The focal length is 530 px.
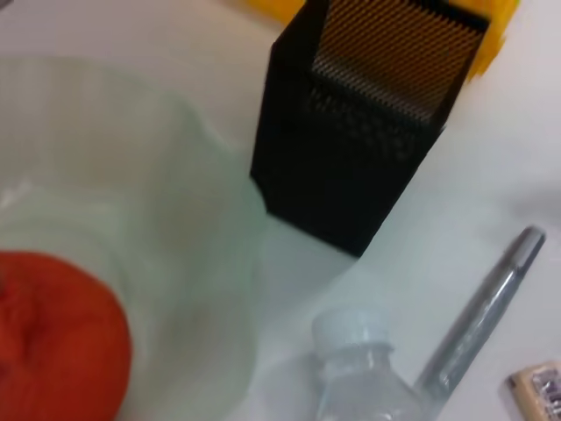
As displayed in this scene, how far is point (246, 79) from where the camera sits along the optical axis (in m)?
0.341

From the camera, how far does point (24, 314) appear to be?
193 mm

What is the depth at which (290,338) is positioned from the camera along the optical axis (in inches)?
10.30

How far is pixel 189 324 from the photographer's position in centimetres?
23.8

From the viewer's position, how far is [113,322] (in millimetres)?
224

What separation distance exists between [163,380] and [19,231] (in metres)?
0.108

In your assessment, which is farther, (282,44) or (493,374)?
(493,374)

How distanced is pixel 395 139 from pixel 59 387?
0.505ft

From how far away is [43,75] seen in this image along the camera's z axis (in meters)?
0.259

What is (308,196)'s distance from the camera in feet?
0.859

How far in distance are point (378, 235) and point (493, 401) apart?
99mm

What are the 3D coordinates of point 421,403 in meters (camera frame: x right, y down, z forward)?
(0.067, 0.087, 0.244)

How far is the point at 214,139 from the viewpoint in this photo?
243 mm

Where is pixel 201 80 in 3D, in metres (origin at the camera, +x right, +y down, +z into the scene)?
(-0.046, -0.083, 0.336)

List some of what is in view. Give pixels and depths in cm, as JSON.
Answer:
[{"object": "glue stick", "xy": [483, 316], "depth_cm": 26.6}, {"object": "plate", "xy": [132, 203], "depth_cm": 27.8}, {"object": "pen holder", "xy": [368, 149], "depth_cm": 21.8}]

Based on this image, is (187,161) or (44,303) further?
(187,161)

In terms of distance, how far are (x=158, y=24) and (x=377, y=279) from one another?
218 mm

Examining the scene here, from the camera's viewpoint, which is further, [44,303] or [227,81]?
[227,81]
